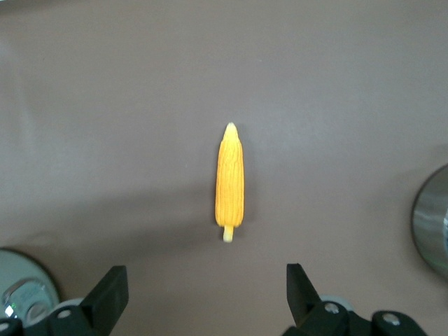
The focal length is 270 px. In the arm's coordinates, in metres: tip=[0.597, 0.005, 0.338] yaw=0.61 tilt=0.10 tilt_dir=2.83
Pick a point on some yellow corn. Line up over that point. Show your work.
Yellow corn: pixel (229, 206)
Going straight down, the gripper lands at: (228, 197)
Error right in the image ≈ 0.000 m
Error up in the image ≈ -0.016 m
Image right, in the arm's axes = (cos(yaw), sin(yaw)) = (cos(0.61), sin(0.61)) = (0.820, 0.573)
Image up, in the arm's axes = (-sin(yaw), cos(yaw)) = (-0.573, 0.820)
Move = error right × image right + error up × image up = 0.000 × (0.820, 0.573) + (-0.016) × (-0.573, 0.820) = (0.009, -0.013) m
Goal = tip + move = (0.597, 0.005) + (0.009, -0.013) = (0.606, -0.008) m
Length of the move = √(0.009² + (-0.013)²) = 0.016 m
Lined up before moving (within 0.02 m)? 0.016 < 0.02, so yes
